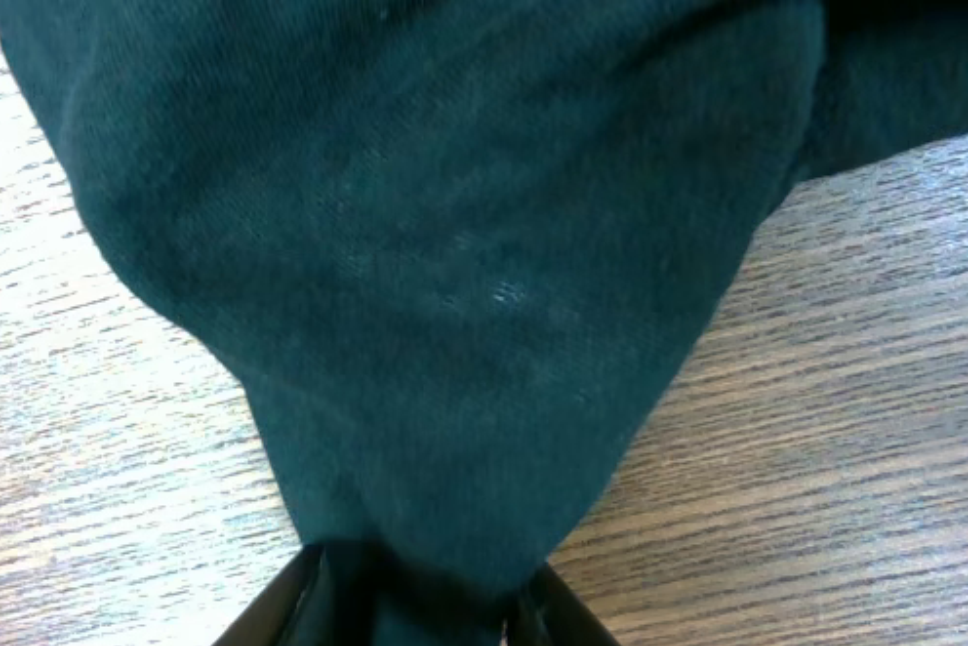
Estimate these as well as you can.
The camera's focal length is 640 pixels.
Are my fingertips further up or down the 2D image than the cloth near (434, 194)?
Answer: down
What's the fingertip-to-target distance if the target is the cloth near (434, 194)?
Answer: 5.6 centimetres
